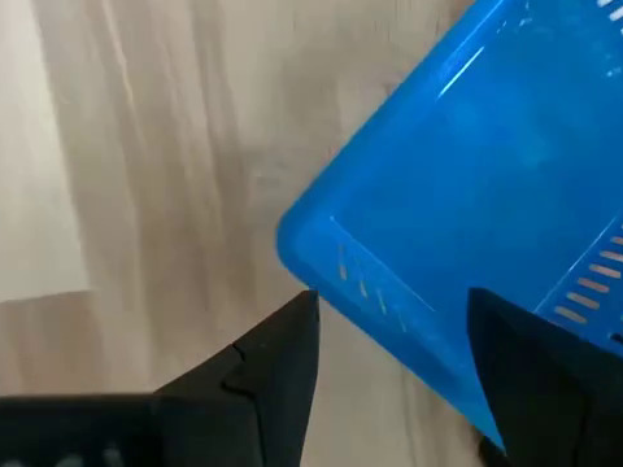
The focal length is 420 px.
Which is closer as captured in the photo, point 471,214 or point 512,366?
point 512,366

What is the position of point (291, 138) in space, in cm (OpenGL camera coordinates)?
(-0.6, 3.2, -14.6)

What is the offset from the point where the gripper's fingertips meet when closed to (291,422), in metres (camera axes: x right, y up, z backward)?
(-0.026, -0.015, 0.030)

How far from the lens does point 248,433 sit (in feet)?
0.186

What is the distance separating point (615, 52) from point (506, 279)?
98mm

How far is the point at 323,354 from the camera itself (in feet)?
0.510

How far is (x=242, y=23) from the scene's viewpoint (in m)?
0.140

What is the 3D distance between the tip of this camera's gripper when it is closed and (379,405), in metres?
0.070

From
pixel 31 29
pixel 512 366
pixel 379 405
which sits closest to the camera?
pixel 512 366

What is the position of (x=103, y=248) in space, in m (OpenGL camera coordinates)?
(-0.066, -0.005, -0.143)

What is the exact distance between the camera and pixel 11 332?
14.3cm

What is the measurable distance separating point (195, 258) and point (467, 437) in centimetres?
12.8

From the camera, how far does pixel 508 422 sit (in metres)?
0.080

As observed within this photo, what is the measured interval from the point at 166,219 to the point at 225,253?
2.2 centimetres

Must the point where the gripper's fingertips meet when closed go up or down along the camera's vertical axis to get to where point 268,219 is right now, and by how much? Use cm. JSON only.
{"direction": "up", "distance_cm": 2.4}

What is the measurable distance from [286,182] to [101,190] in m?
0.058

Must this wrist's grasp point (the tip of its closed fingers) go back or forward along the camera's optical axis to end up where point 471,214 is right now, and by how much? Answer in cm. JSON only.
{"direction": "forward", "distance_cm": 4.7}

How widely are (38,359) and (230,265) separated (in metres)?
0.067

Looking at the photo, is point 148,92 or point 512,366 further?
point 148,92

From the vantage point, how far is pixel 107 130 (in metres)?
0.139

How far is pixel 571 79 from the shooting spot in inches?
5.94

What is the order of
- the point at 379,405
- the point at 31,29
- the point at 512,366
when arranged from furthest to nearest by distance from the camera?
the point at 379,405
the point at 31,29
the point at 512,366

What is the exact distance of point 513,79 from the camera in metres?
0.149

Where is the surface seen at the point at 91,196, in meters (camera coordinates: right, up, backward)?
(-0.069, 0.012, -0.141)

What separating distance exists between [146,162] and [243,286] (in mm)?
51

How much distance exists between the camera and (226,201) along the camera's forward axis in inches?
5.74

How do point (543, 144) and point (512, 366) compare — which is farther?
point (543, 144)
